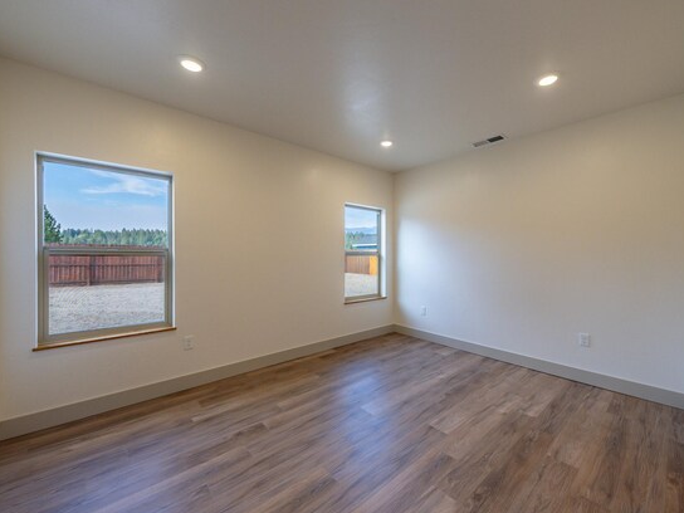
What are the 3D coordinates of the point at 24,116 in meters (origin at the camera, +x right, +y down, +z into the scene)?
(-2.25, -1.00, 2.32)

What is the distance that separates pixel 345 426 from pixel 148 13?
9.60 feet

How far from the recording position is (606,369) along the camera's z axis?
109 inches

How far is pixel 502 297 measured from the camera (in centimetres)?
355

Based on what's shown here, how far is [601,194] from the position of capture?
2781mm

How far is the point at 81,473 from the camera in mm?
1899

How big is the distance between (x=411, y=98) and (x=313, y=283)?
94.4 inches

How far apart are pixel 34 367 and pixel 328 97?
3.04 meters

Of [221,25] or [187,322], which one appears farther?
[187,322]

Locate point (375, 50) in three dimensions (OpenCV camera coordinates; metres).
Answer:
(0.23, -1.36, 2.01)

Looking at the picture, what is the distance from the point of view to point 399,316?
16.0 feet

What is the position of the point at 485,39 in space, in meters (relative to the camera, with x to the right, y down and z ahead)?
(0.91, -1.36, 1.86)

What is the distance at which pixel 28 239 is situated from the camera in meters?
2.32

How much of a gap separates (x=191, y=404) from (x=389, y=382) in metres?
1.79

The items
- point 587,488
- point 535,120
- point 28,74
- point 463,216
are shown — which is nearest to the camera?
point 587,488

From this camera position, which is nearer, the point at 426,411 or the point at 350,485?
the point at 350,485

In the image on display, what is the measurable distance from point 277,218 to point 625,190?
138 inches

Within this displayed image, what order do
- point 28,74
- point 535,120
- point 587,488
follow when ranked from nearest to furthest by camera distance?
point 587,488
point 28,74
point 535,120

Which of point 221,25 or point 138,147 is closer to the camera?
point 221,25

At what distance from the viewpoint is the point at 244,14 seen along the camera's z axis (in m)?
1.77

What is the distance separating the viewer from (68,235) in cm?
254

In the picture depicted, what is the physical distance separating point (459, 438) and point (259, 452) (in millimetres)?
1374

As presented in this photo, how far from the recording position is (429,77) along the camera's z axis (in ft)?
7.48
